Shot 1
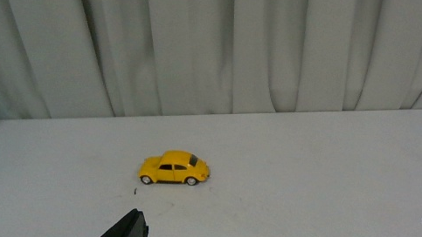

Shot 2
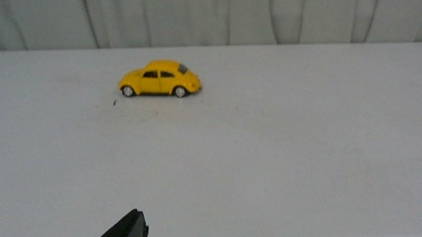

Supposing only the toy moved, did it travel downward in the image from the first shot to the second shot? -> no
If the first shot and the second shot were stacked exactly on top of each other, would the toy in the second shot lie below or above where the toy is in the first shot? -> above
